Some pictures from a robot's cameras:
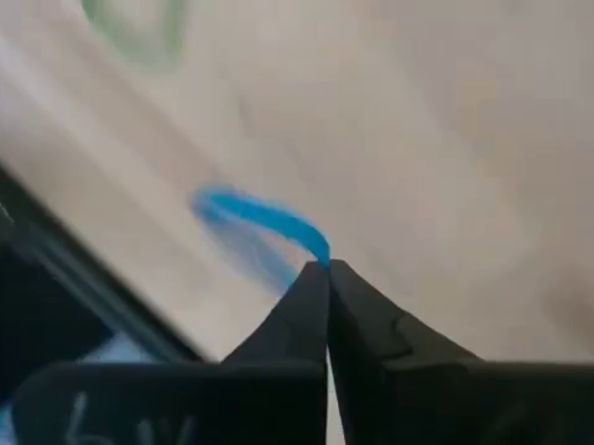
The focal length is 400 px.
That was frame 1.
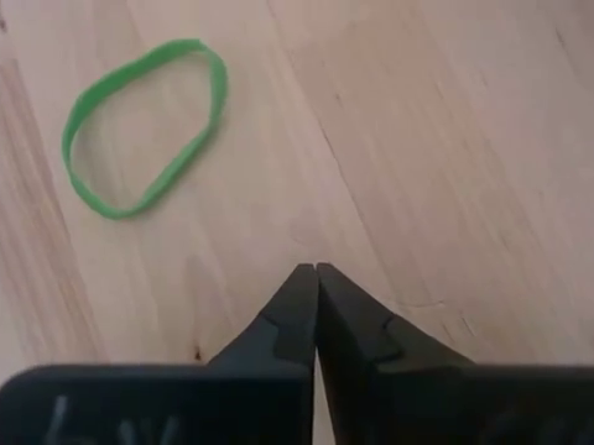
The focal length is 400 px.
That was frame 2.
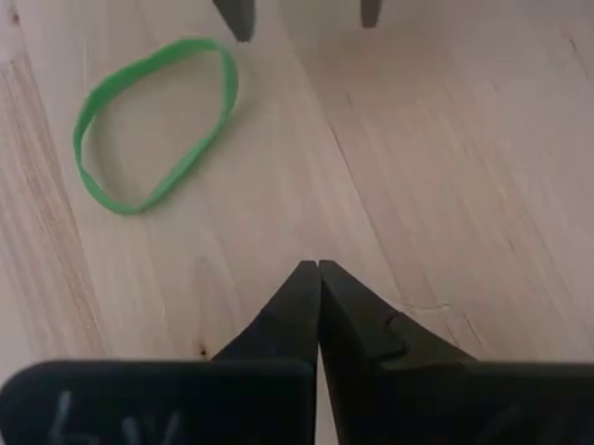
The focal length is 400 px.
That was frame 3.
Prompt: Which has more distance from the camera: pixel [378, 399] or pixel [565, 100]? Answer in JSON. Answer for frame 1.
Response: {"estimate": "pixel [565, 100]"}

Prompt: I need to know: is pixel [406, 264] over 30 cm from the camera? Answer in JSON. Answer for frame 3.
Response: {"estimate": false}

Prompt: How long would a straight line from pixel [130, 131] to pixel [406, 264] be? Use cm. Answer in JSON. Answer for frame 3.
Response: {"estimate_cm": 10.3}

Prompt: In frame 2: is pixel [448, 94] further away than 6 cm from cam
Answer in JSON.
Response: {"estimate": true}

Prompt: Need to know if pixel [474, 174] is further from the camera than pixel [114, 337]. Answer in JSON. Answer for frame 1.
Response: {"estimate": false}

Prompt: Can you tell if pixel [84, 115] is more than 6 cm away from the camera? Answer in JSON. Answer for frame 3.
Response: {"estimate": true}

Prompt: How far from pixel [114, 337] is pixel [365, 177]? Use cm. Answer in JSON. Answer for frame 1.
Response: {"estimate_cm": 16.9}

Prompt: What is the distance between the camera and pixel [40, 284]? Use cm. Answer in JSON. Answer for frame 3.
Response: {"estimate_cm": 13.1}

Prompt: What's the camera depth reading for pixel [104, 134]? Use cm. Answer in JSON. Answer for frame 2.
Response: {"estimate_cm": 13.8}

